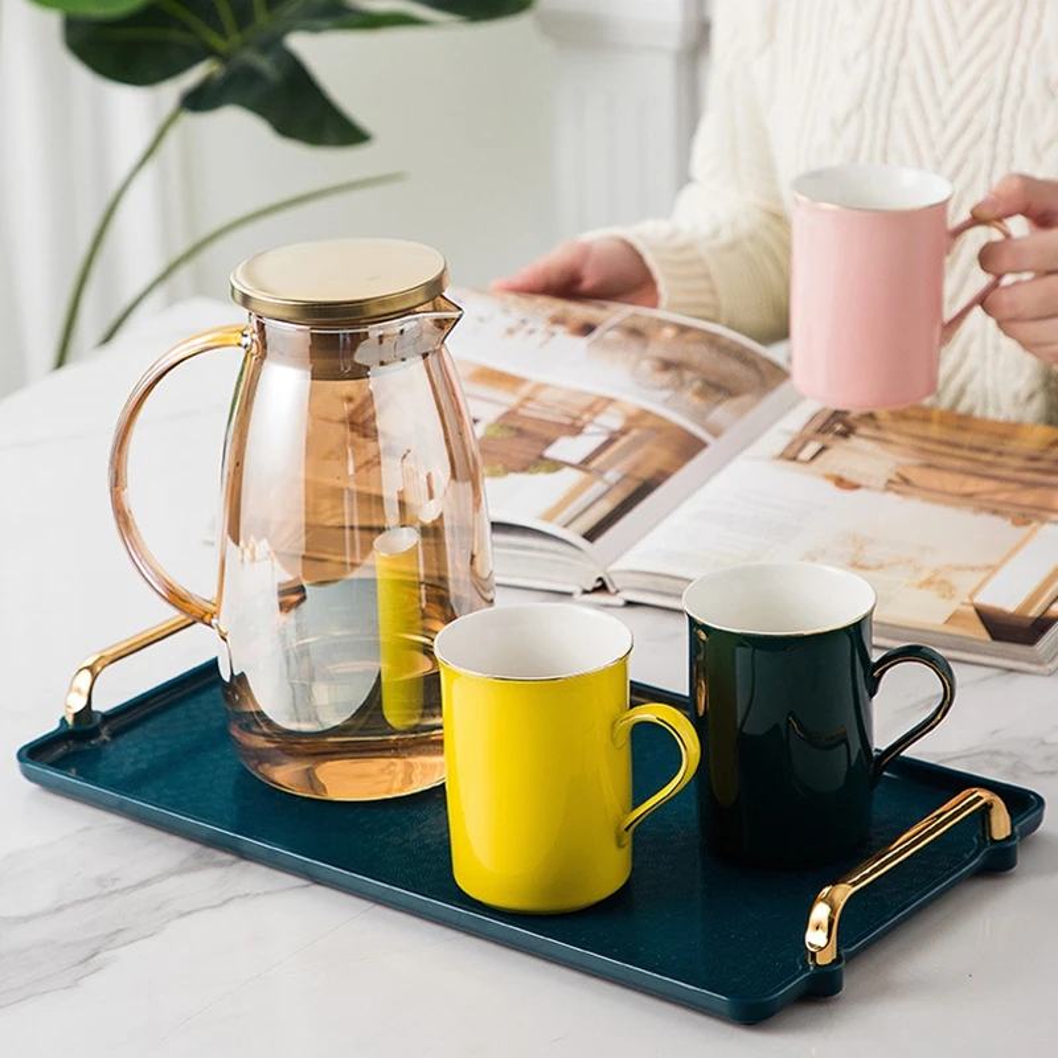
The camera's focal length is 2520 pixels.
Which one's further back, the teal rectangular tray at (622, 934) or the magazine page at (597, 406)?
the magazine page
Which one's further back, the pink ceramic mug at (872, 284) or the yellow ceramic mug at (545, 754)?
the pink ceramic mug
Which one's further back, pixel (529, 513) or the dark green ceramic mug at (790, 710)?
pixel (529, 513)
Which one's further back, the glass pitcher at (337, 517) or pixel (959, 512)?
pixel (959, 512)
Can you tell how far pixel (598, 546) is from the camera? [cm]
121.2 cm
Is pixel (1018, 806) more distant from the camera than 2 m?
no
